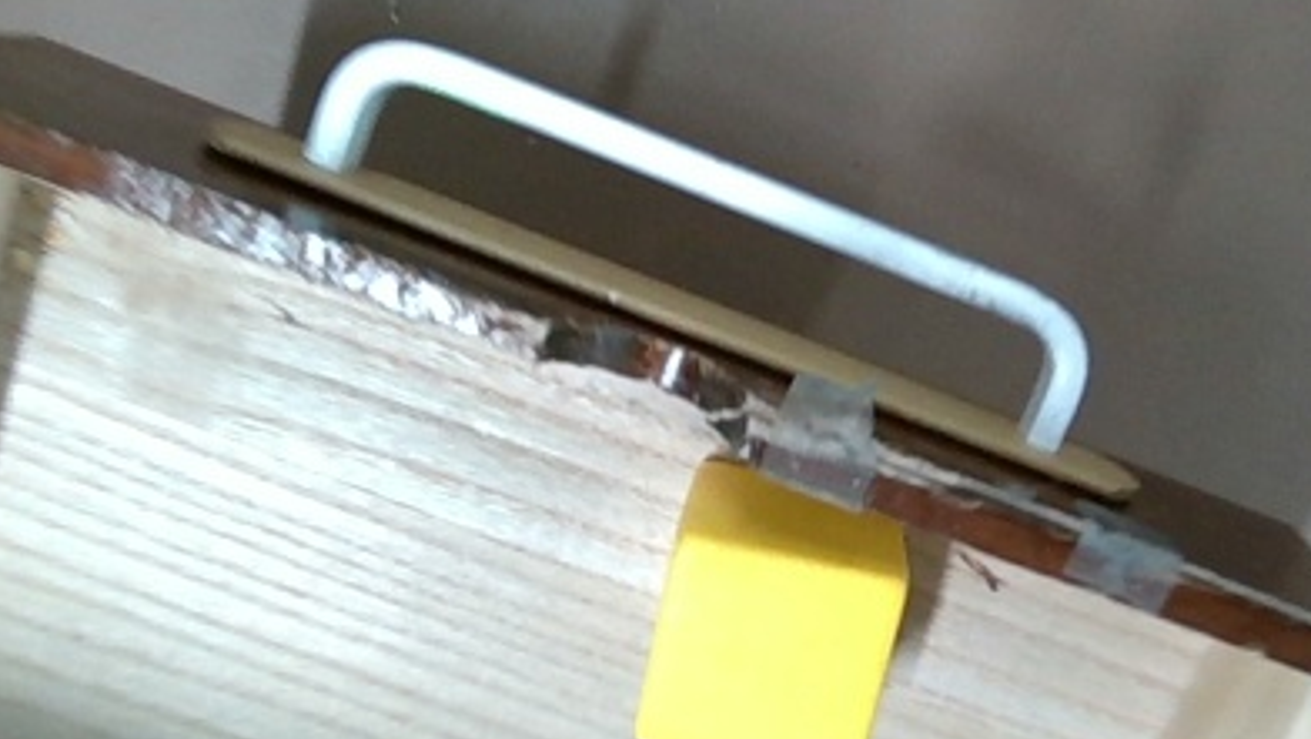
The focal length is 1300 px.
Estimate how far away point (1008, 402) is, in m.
0.42
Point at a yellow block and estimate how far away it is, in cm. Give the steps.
Location: (780, 606)
Edge pixels: (662, 596), (889, 653)
Size in the image = √((889 − 662)² + (653 − 596)²) = 234 px
Real size ≈ 4.8 cm
Distance = focal length × real size / size in the image = 1300 × 4.8 / 234 = 26.7 cm
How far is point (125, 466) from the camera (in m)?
0.31
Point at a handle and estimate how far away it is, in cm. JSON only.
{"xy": [372, 71], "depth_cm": 25.5}
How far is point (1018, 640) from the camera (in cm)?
32.0
